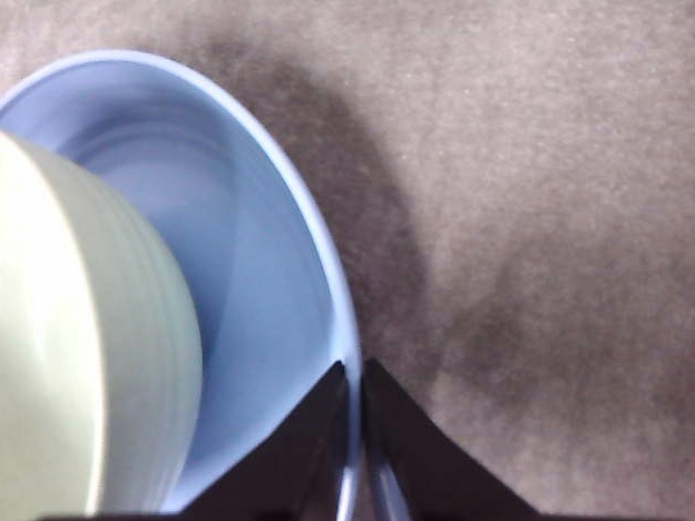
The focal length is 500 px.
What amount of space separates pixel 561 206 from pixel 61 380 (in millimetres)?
163

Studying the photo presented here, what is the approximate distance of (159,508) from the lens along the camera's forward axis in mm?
128

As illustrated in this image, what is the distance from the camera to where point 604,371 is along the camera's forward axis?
10.7cm

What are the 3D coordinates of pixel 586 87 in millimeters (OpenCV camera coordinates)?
(53, -38, 110)

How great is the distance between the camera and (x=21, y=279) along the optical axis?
17.6 centimetres

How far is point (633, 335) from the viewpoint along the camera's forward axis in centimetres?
10.4

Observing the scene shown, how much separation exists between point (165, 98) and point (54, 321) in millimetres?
88

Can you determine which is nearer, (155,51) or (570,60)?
(570,60)

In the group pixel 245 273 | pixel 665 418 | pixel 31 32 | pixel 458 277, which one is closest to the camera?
pixel 665 418

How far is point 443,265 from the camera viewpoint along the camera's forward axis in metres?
0.127

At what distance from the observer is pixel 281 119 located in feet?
0.509

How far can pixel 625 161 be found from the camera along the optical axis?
106 millimetres

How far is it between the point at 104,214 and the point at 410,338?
0.080m

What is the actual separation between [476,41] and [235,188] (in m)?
0.076

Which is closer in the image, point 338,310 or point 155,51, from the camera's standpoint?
point 338,310

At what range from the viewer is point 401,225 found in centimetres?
13.3

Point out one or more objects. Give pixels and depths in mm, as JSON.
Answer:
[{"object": "plate", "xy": [257, 281], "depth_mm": 147}, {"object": "bowl", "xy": [79, 360], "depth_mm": 168}]

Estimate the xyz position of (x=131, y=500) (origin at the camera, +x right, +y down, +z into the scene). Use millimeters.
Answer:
(-48, 53, 113)
